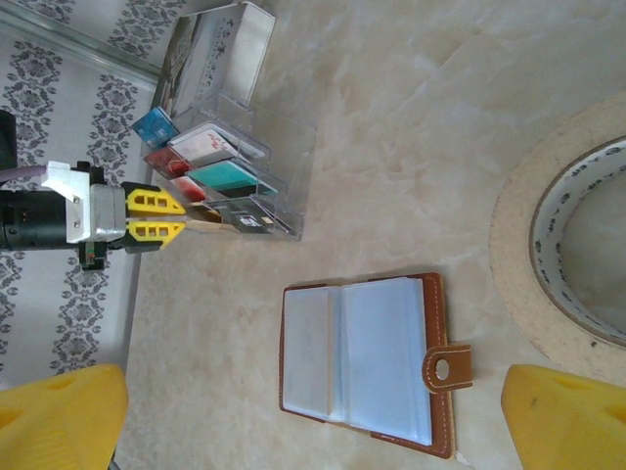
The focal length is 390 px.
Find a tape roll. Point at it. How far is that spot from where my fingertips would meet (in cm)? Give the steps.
Where the fingertips would meet: at (315, 384), depth ≈ 9.3 cm
Tape roll: at (581, 154), depth ≈ 15.6 cm
Forward = object depth − fingertip depth = 15.6 − 9.3 = 6.3 cm
Right of the fingertips ≈ 10.9 cm
Down from the fingertips ≈ -7.0 cm
Distance = √(forward² + right² + down²) = √(6.3² + 10.9² + (-7.0)²) = 14.4 cm
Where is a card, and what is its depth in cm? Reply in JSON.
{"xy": [155, 127], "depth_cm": 38.9}
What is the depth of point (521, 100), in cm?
21.4
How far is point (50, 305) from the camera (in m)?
0.654
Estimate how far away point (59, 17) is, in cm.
65.9
